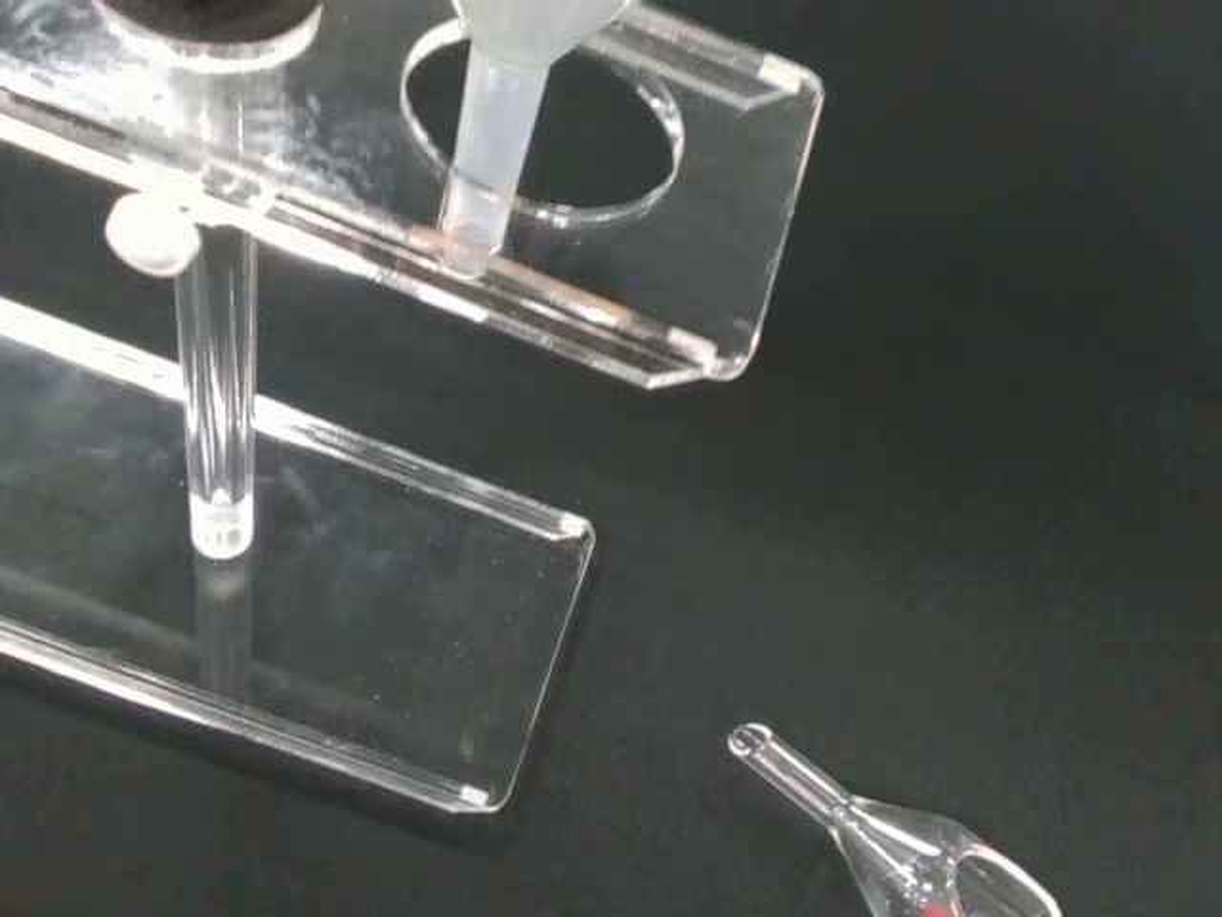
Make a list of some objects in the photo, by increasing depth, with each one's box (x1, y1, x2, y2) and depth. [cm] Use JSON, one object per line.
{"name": "clear glass tube", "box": [176, 227, 258, 560], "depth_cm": 23.5}
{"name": "clear acrylic rack", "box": [0, 0, 823, 812], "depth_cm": 33.2}

